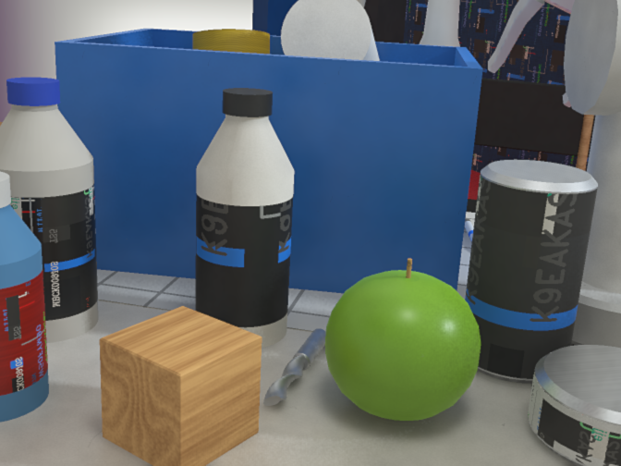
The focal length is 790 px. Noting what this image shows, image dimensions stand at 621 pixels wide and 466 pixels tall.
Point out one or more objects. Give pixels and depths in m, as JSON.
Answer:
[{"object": "can", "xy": [528, 262], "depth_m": 0.442}]

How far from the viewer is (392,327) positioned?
15.22 inches

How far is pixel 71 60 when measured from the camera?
56.3 cm

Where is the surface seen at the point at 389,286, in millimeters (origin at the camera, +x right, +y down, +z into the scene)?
(40, 27, 405)

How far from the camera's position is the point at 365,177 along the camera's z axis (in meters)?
0.56

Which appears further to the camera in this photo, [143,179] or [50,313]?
[143,179]

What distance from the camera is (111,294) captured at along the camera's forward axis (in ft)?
1.85

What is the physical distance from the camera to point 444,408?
15.92 inches

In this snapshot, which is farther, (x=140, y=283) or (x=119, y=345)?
(x=140, y=283)

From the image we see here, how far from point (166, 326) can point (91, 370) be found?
3.68 inches

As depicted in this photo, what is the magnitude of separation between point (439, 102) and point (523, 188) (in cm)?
12.7

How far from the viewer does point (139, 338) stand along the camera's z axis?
376mm

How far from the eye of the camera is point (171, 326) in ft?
1.28

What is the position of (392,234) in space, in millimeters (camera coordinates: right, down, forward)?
(59, 1, 570)

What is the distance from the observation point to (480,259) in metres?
0.46

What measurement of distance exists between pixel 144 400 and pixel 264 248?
0.456 feet

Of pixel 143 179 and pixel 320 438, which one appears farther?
pixel 143 179

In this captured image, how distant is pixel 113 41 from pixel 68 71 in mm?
91
